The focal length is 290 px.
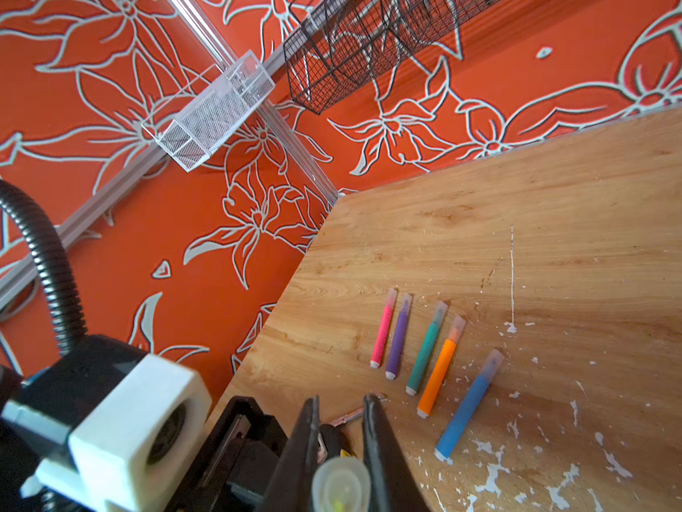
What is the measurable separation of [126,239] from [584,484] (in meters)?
0.766

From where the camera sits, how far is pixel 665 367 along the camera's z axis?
26.3 centimetres

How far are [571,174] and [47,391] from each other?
1.964ft

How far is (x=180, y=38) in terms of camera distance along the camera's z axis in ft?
2.205

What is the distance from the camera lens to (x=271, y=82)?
2.236ft

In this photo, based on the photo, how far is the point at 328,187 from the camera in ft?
3.086

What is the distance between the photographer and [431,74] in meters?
0.560

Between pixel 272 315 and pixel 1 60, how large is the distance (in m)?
0.659

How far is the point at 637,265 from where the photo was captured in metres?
0.322

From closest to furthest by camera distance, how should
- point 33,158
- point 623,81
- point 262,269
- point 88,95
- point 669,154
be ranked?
point 669,154, point 623,81, point 33,158, point 88,95, point 262,269

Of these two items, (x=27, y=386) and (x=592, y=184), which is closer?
(x=27, y=386)

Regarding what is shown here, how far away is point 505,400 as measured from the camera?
1.062 ft

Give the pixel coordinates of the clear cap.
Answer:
(340, 485)

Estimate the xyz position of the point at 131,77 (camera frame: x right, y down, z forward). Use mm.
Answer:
(-447, -359, 604)

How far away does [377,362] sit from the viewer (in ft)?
1.469

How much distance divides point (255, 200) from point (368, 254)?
1.185ft

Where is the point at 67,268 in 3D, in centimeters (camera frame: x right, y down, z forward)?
(-12.4, 0.5, 13.0)

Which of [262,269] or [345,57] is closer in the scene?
[345,57]
